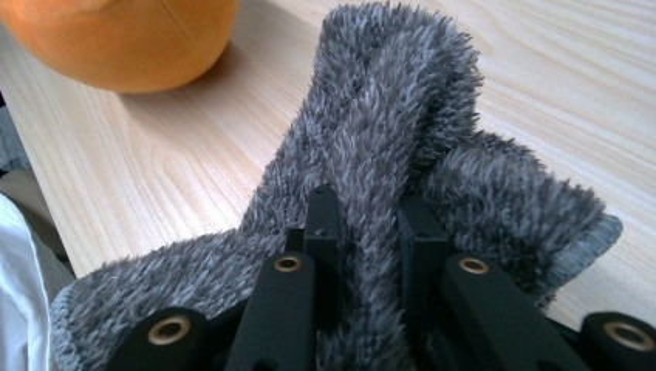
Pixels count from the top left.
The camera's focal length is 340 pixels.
The distance separating the cloth at pixel x=387, y=116 and the plush toy at pixel x=123, y=39 is roughly 0.145 meters.
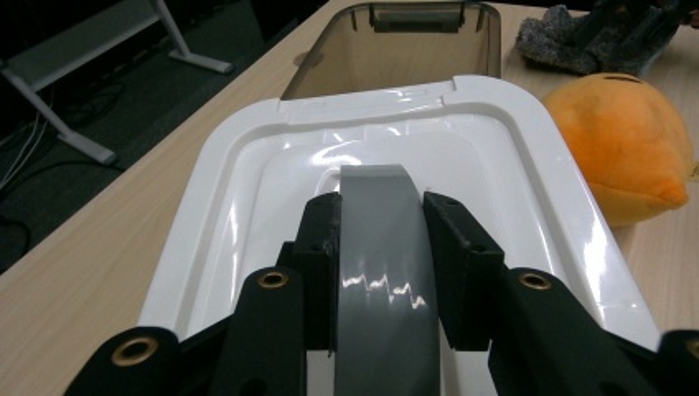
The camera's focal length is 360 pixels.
The distance separating the spot at pixel x=602, y=63 and the handle at pixel x=379, y=248 is roughly 0.481 meters.
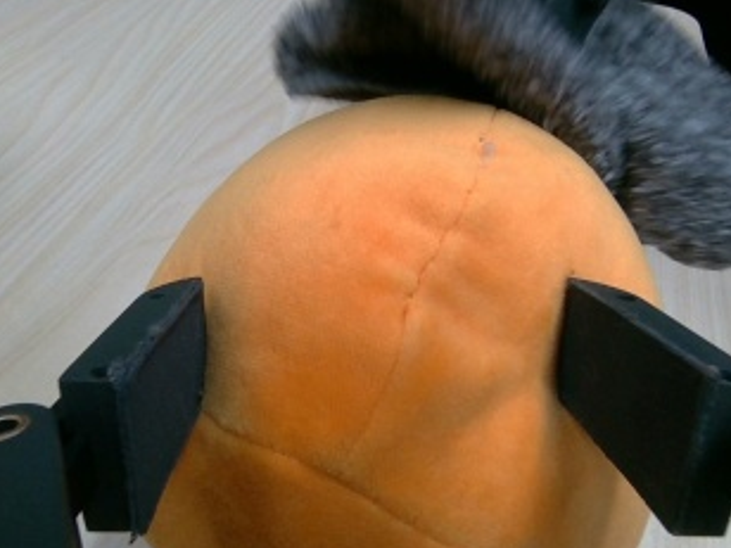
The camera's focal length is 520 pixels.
The distance separating the grey furry cloth at pixel x=594, y=100 and the orange plush ball at pixel x=404, y=349 is roughly 0.083 meters.
